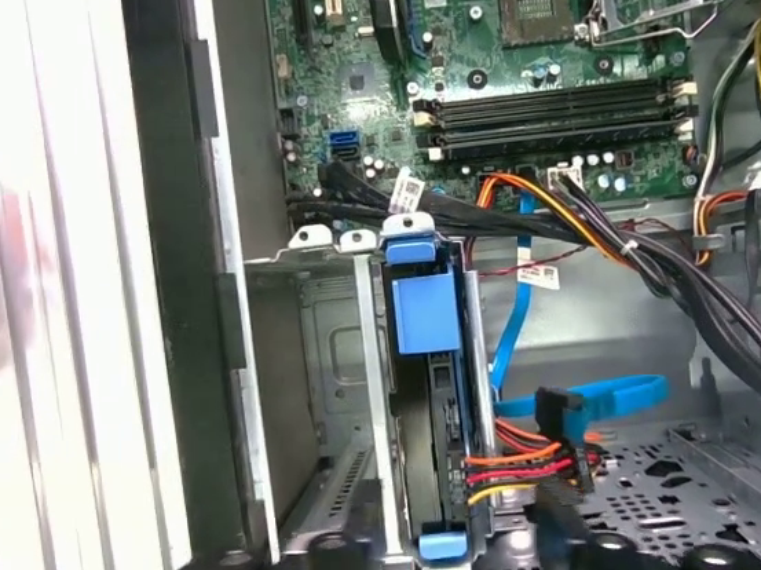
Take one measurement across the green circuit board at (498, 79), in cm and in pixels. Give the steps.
True size ≈ 21.8 cm
Edge pixels: (278, 79), (644, 79)
Apparent size = 644 − 278 = 366 px
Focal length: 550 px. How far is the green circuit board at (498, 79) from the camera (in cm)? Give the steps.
Distance from the camera = focal length × true size ÷ apparent size = 550 × 21.8 ÷ 366 = 32.8 cm
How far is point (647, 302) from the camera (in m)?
0.34
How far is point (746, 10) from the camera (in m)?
0.29
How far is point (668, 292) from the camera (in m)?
0.27
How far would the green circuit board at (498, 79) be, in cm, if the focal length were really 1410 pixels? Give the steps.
Distance from the camera = focal length × true size ÷ apparent size = 1410 × 21.8 ÷ 366 = 84.0 cm
